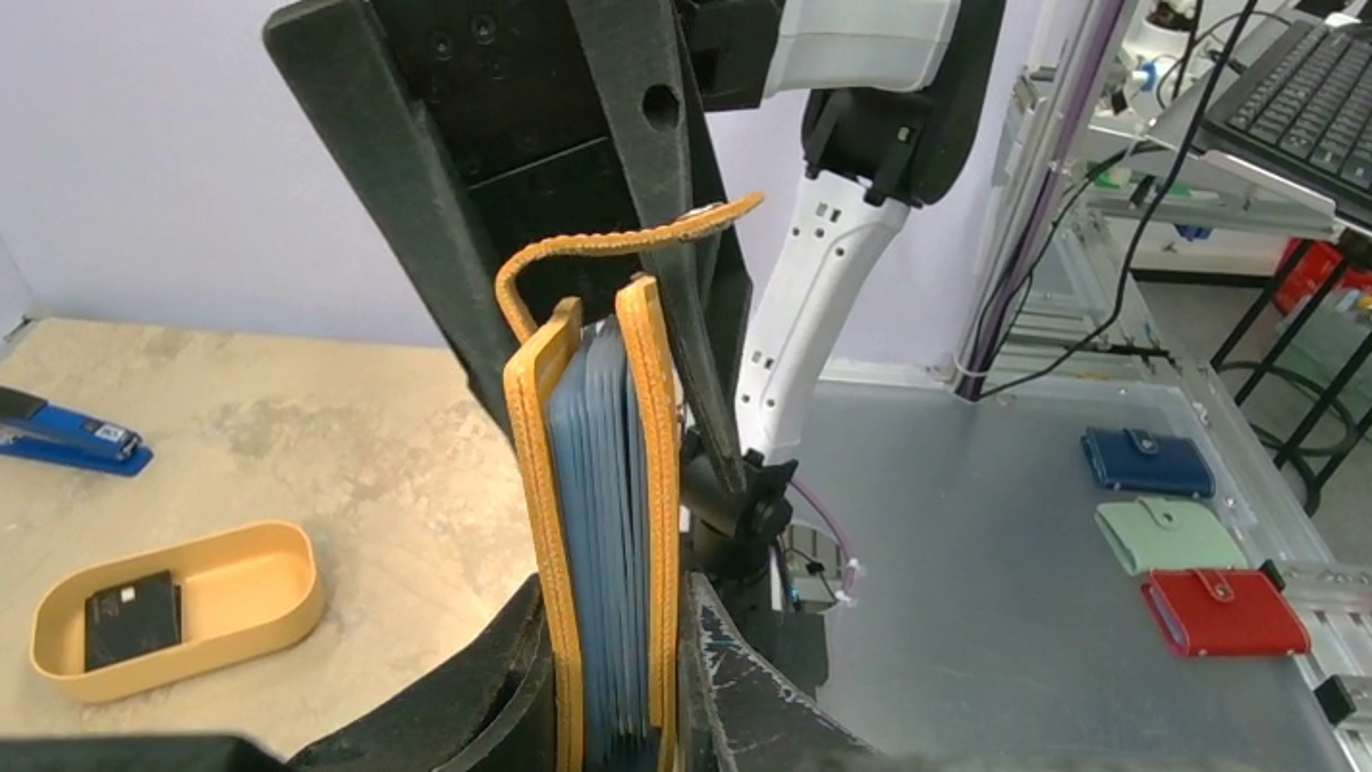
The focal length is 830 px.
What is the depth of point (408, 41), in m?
0.172
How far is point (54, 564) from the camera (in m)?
0.669
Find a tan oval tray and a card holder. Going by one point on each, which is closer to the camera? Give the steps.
Tan oval tray: at (244, 572), depth ≈ 66.7 cm
Card holder: at (1141, 460), depth ≈ 79.7 cm
Comparison: 66.7 < 79.7
Closer to the camera: tan oval tray
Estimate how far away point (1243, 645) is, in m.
0.650
